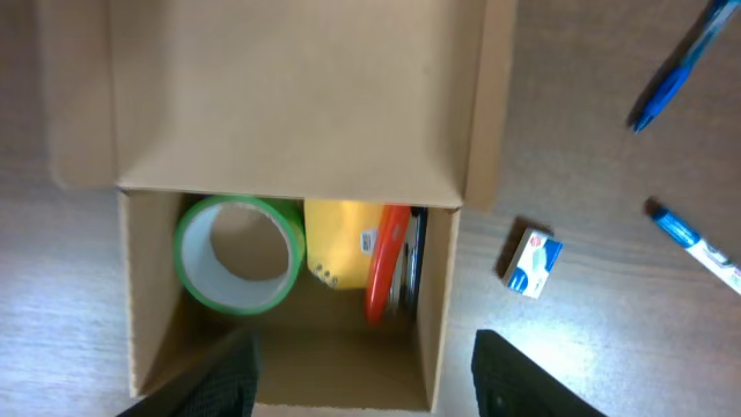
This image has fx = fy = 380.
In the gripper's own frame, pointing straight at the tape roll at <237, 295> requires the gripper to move down.
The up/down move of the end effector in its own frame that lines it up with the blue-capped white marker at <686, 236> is 8 cm down.
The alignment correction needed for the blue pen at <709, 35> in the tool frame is 26 cm right and 7 cm up.
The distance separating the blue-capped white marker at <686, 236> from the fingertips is 34 cm.
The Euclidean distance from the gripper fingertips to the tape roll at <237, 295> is 22 cm.
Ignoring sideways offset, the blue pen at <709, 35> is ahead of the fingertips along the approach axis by 24 cm.
